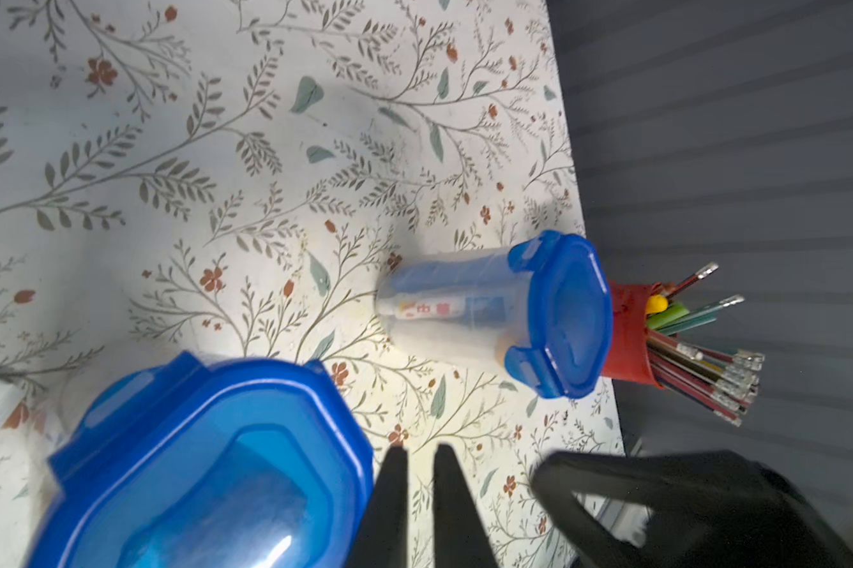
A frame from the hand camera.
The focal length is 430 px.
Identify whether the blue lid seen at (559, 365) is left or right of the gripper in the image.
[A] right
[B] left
A
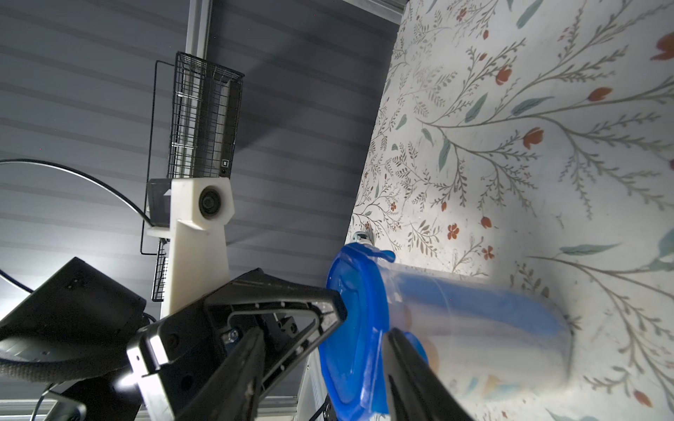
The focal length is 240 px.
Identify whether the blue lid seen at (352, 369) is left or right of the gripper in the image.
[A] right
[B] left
A
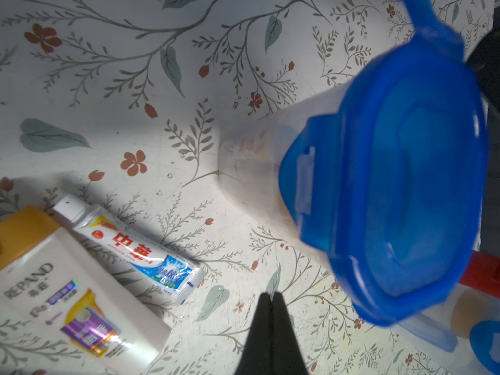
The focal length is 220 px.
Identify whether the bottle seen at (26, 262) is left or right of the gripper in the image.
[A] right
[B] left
B
